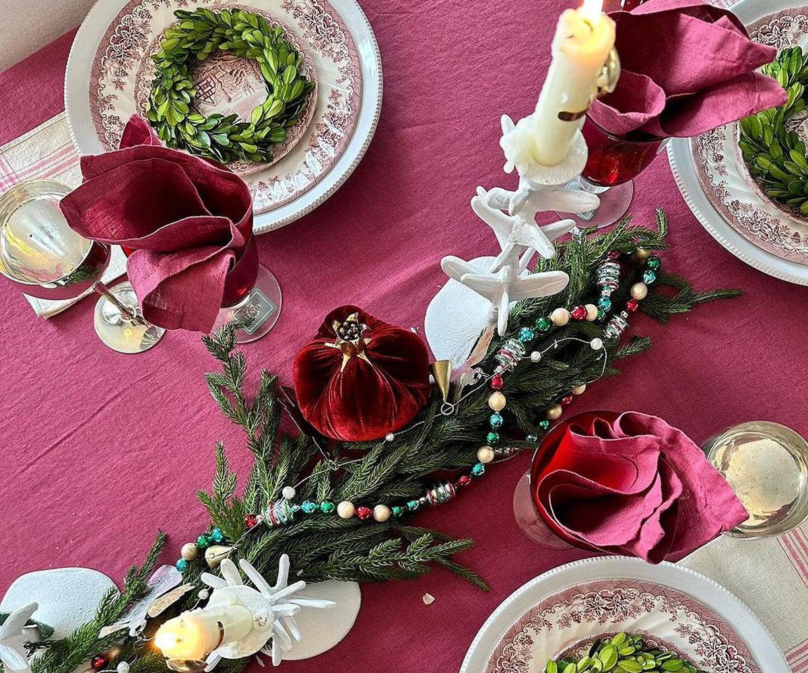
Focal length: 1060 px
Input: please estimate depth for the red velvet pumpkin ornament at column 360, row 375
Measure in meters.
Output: 0.868 meters
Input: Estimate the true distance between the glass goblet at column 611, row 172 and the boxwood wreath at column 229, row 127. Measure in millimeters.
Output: 352 millimeters
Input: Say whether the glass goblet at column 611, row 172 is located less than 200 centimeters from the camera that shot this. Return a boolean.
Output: True
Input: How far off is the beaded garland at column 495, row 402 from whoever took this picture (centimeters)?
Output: 91.7 centimeters
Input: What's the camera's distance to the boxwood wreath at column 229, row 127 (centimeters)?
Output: 98.1 centimeters
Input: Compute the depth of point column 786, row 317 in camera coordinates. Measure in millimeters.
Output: 998 millimeters
